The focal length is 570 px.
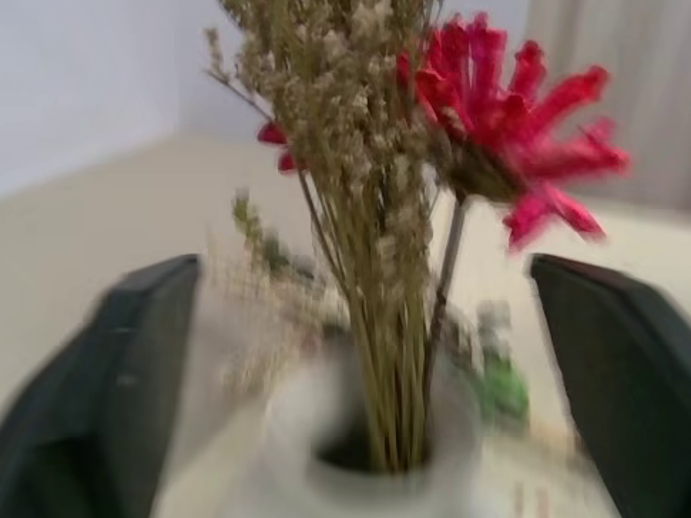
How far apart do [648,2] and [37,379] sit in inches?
39.62

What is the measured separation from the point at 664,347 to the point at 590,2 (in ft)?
3.133

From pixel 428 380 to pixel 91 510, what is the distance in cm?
8.6

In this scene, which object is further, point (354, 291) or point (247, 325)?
point (247, 325)

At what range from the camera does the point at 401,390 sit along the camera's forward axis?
0.437 ft

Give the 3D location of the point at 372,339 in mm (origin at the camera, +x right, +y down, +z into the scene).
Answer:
(6, 18, 130)

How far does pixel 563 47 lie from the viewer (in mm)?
900

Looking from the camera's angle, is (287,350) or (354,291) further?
(287,350)

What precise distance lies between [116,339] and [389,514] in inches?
2.80

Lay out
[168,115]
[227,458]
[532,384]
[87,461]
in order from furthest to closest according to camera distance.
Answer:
[168,115] > [532,384] > [227,458] > [87,461]

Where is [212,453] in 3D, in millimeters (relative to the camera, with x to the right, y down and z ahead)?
(-69, 102, 293)

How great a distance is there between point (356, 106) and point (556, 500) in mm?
249

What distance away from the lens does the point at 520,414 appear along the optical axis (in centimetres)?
29.9

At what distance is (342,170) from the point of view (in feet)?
0.381

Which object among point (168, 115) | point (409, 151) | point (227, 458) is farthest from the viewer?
point (168, 115)

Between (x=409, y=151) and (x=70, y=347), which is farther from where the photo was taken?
(x=409, y=151)

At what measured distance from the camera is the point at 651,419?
73mm

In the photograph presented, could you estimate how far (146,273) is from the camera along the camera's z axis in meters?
0.090

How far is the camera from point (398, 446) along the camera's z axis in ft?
0.439

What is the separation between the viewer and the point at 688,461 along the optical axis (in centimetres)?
6.8

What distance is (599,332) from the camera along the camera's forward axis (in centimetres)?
8.5

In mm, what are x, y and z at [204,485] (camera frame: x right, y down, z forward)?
(-69, 111, 274)

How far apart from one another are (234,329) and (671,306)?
1.102 feet
